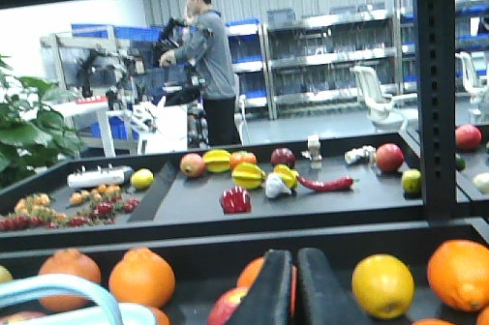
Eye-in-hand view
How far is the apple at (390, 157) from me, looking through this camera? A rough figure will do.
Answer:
129 centimeters
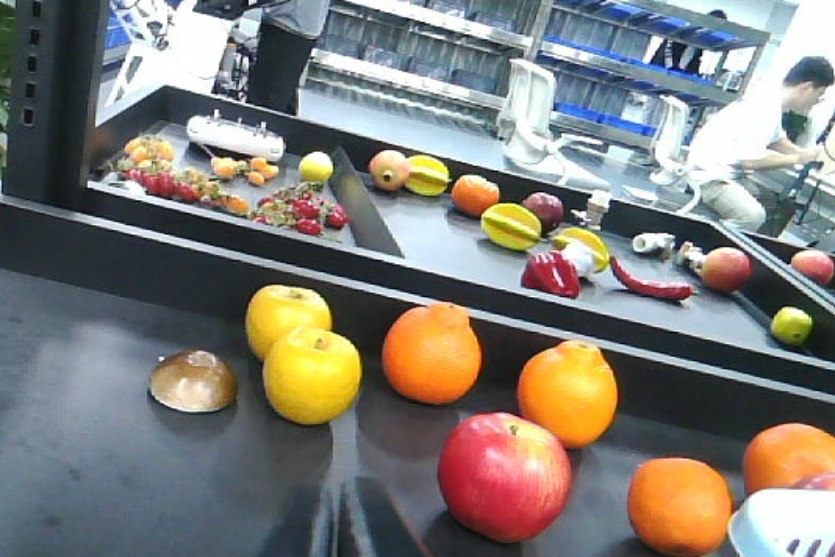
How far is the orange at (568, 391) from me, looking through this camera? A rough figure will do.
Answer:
70 centimeters
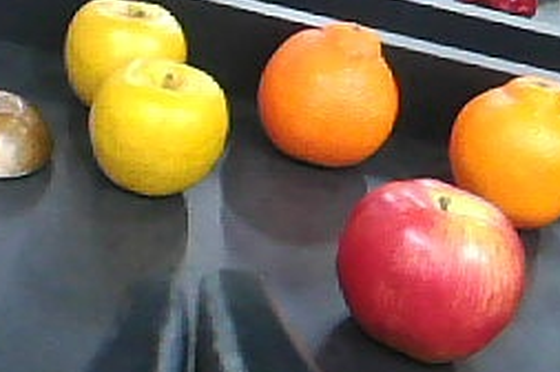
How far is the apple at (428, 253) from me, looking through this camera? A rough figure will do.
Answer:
54 centimeters
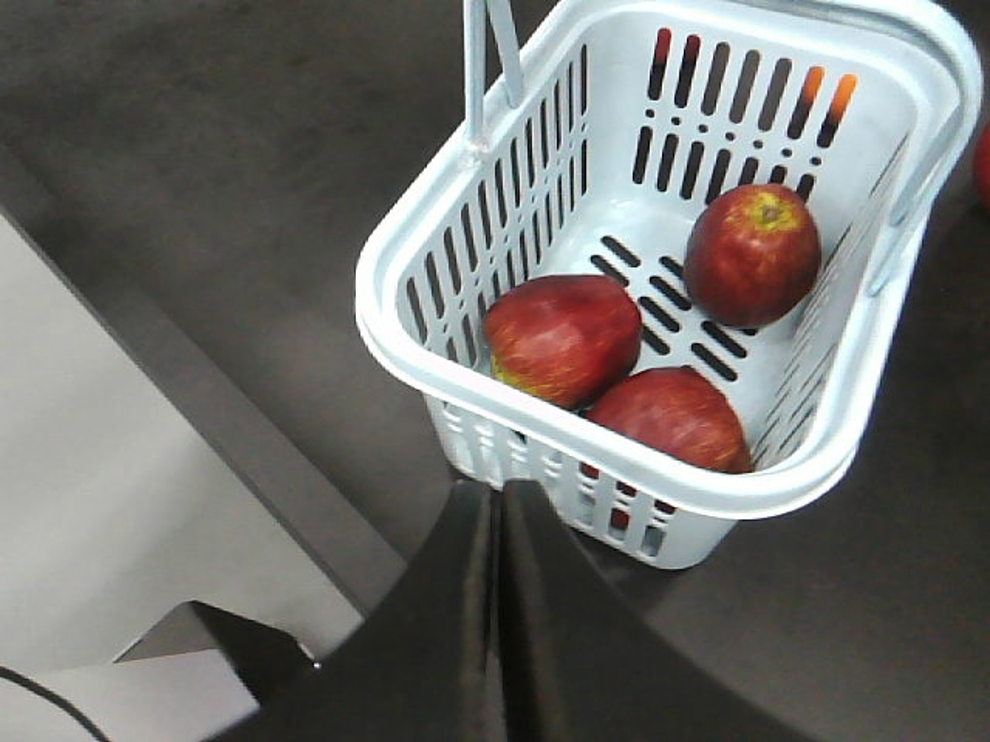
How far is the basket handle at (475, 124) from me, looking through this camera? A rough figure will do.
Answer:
33 centimeters
